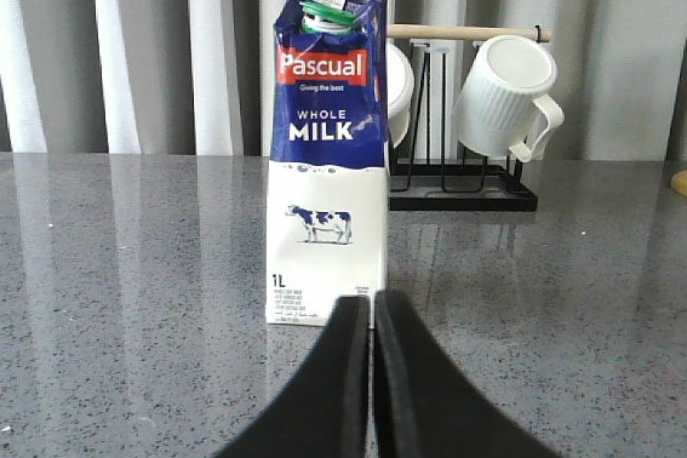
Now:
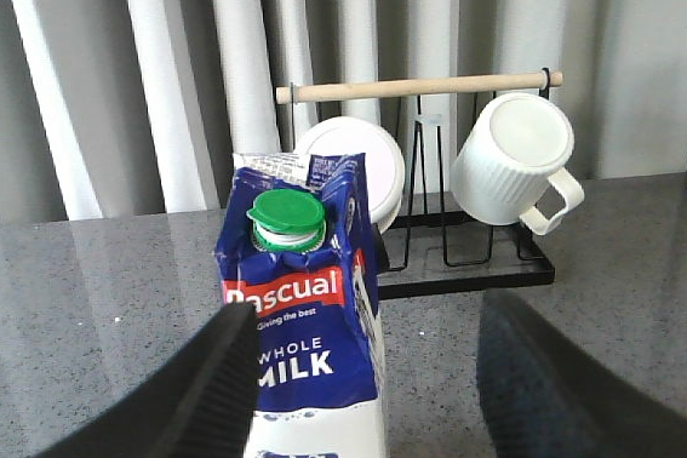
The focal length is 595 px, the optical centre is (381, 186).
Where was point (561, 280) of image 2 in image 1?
[543, 210]
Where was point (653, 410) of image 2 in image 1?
on the gripper
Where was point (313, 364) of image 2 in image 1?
[338, 130]
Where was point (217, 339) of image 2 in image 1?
on the gripper
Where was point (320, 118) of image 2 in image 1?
hidden
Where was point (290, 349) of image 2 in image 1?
[322, 114]
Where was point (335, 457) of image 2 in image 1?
[347, 217]
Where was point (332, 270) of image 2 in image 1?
[359, 53]
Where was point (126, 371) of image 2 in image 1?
[162, 232]
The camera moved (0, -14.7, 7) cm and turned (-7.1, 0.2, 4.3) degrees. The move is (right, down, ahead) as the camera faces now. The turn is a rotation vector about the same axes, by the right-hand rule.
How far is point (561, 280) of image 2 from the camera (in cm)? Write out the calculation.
Match in image 1: (543, 210)
Lens distortion: small
Without the rotation = (543, 210) rotated by (7.1, -0.2, -4.3) degrees = (540, 124)
Parallax in y = 124 − 280 = -156 px
Pixels from centre = 124 − 186 = -62 px
Depth = (focal length × move down − pixels from centre × move ahead) / parallax = (595 × (-14.7) − (-62) × 7) / (-156) = (-8746.5 − (-434)) / (-156) = -8312.5 / (-156) = 53.3 cm
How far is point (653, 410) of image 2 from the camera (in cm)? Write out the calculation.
Match in image 1: it moves with the camera, so can't triangulate
Depth by eye ≈ 7.4 cm
